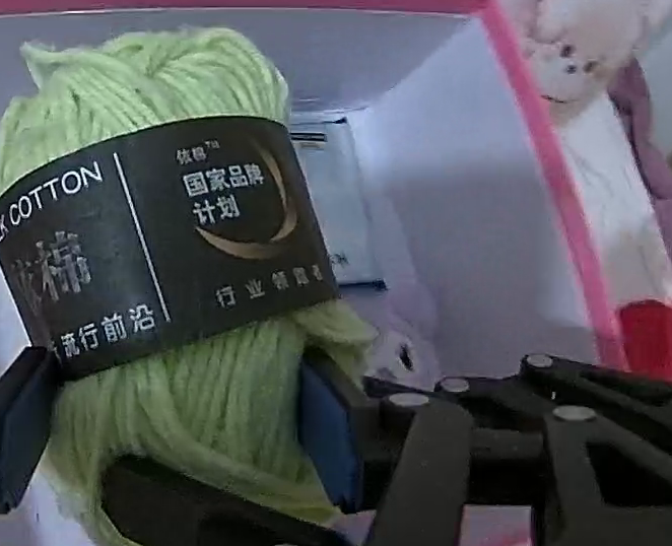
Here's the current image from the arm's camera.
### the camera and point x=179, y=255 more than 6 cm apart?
yep

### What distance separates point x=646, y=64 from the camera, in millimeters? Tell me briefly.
Measured from the camera, point x=646, y=64 is 991 mm away.

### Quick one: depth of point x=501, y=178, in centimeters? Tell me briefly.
The distance between the lens and point x=501, y=178 is 30.9 cm.

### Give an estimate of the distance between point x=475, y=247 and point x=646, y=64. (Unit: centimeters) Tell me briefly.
Point x=475, y=247 and point x=646, y=64 are 81.4 cm apart.

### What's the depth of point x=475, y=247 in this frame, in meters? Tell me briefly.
Point x=475, y=247 has a depth from the camera of 0.328 m.

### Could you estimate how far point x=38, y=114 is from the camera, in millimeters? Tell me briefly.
The z-distance from the camera to point x=38, y=114 is 137 mm.

